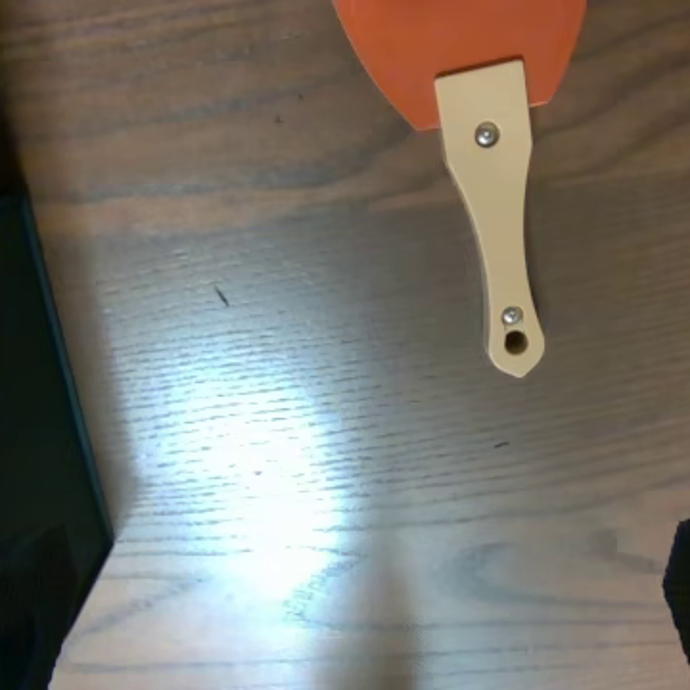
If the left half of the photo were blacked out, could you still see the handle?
yes
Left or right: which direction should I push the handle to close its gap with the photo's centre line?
left
